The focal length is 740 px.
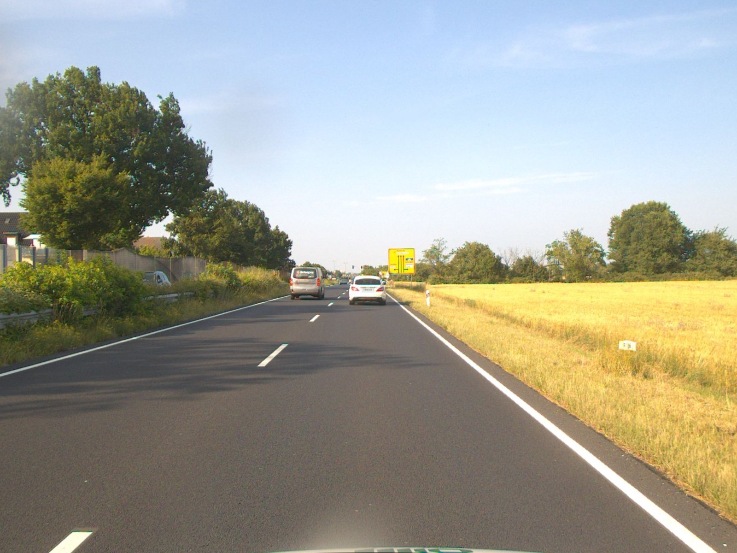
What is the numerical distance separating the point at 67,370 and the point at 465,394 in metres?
6.31

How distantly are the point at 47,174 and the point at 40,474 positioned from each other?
61789mm

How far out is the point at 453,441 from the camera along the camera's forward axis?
692 centimetres

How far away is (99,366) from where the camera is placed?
1229 cm

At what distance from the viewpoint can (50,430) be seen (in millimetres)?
7225

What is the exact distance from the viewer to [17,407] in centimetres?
855

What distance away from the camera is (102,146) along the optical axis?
6691 centimetres

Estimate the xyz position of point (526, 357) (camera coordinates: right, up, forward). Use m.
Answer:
(2.77, -1.36, 13.02)

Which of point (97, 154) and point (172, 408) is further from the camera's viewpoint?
point (97, 154)

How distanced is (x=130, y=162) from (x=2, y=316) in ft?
191

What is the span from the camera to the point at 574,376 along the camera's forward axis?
11.2 m

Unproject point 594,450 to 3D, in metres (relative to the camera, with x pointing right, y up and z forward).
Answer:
(1.98, -1.45, 6.51)

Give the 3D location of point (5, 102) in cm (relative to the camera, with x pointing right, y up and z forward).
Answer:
(-3318, 1518, 6812)

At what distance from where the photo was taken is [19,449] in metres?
6.55

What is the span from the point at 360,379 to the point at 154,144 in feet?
204

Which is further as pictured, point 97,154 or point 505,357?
point 97,154

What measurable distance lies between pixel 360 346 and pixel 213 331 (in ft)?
17.9

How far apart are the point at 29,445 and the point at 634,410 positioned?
623 centimetres

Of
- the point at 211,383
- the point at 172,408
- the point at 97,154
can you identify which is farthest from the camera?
the point at 97,154

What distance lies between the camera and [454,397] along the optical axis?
954cm

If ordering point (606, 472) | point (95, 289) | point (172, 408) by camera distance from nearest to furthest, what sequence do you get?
point (606, 472) < point (172, 408) < point (95, 289)

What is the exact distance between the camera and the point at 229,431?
7292 mm

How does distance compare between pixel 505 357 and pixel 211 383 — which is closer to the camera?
pixel 211 383
